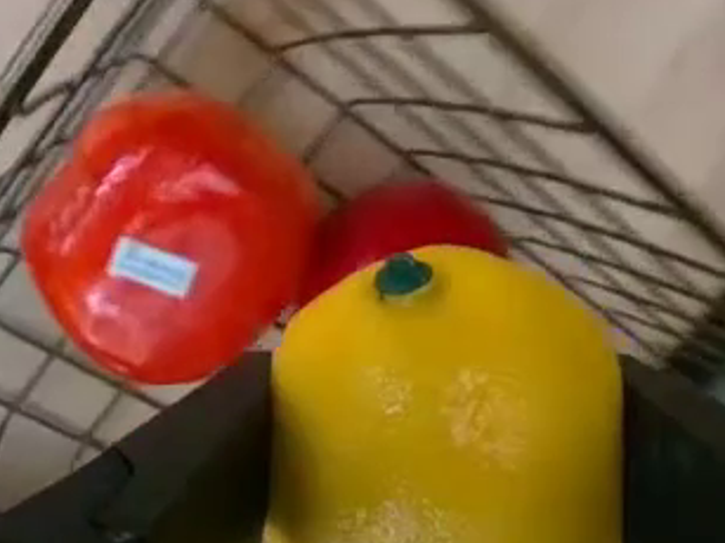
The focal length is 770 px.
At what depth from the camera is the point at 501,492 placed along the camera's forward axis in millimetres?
84

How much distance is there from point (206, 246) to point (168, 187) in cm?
1.8

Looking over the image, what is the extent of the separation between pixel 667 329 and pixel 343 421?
28.3cm

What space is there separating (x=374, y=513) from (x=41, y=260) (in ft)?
0.493

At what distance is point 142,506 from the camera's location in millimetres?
62

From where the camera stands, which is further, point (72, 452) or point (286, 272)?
point (72, 452)

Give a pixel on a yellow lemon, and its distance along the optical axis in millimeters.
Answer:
[445, 445], 84 millimeters

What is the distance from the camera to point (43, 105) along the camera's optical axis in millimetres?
233

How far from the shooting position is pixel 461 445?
0.277ft

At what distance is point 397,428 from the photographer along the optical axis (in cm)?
8.5

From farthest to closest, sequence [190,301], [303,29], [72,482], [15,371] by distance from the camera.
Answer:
[15,371] > [303,29] > [190,301] > [72,482]

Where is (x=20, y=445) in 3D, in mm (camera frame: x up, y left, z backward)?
(-64, 127, -281)

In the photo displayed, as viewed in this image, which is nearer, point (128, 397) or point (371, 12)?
point (371, 12)

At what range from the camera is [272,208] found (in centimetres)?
20.9

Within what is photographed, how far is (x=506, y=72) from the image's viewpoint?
0.266 meters

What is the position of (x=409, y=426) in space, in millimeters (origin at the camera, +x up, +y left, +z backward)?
(-17, -5, -85)

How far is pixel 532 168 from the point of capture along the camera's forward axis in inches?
11.28
